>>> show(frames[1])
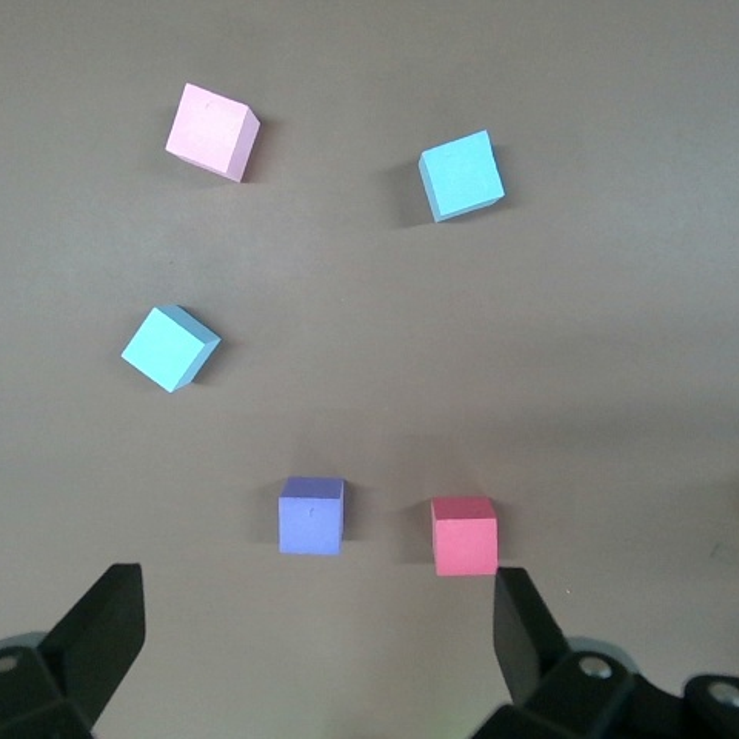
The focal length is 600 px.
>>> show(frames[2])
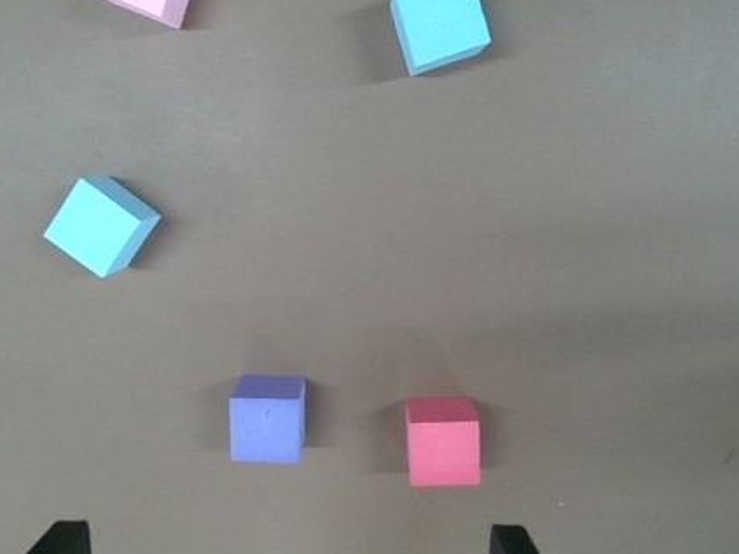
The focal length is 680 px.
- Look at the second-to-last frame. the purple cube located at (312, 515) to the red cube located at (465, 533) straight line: 15.2 cm
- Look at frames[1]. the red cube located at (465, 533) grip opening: 6.3 cm
